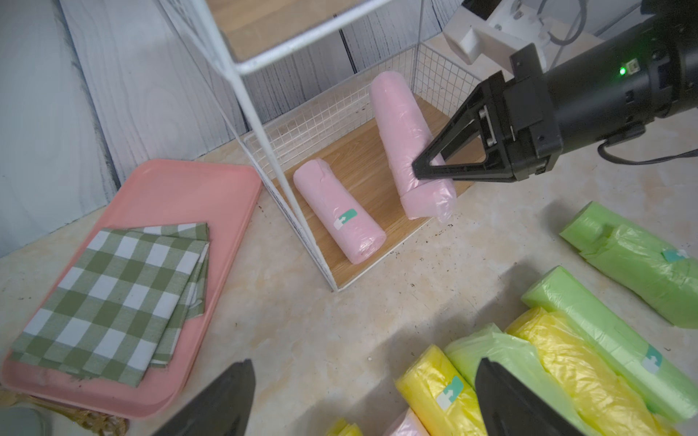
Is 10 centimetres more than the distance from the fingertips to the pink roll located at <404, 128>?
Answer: No.
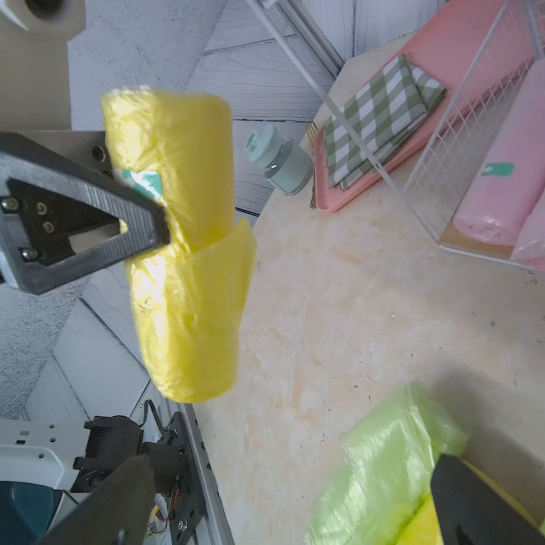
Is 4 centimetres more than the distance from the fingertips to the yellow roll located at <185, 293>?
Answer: No.
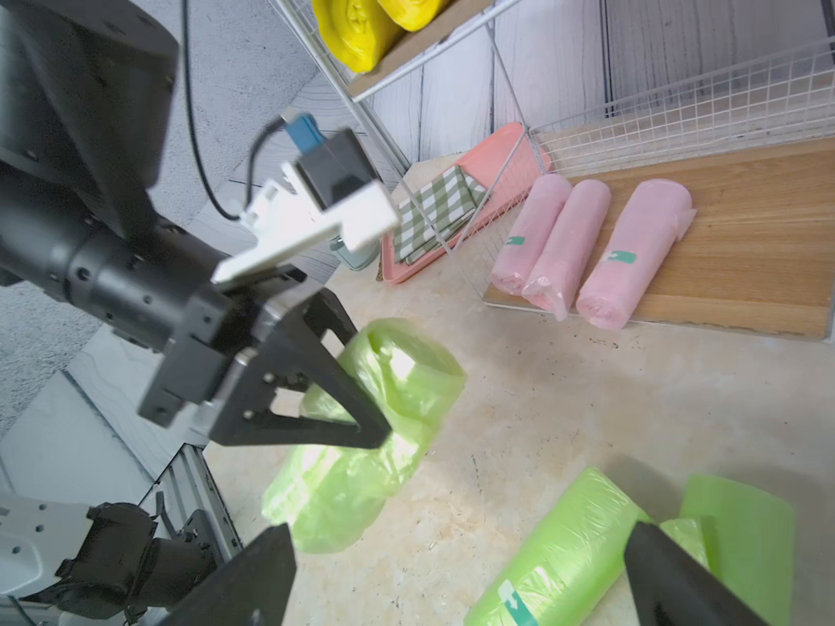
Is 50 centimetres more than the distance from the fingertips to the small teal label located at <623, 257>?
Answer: Yes.
